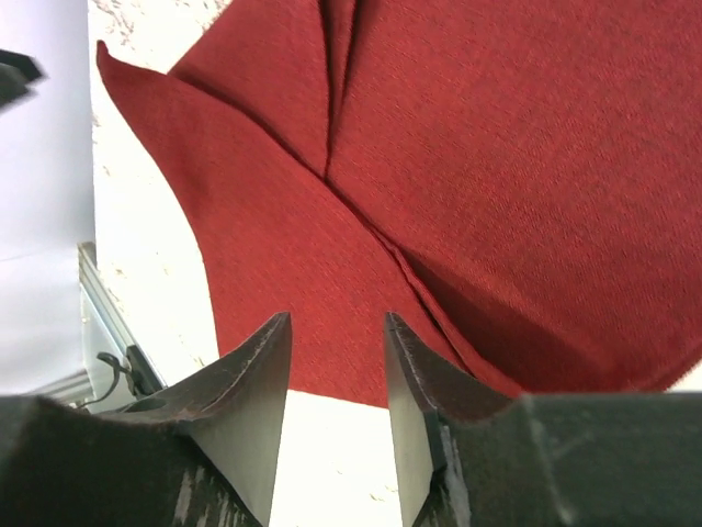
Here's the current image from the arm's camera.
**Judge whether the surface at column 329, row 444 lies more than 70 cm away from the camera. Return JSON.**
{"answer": false}

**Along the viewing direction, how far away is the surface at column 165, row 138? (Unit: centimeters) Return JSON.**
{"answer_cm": 29.3}

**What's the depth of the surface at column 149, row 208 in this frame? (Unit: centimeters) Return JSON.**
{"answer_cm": 41.5}

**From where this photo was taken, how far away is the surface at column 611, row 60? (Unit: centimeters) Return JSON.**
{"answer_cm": 13.0}

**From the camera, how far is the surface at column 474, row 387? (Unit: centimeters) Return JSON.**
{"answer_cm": 8.3}

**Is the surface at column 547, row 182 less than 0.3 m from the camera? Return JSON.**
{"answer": true}

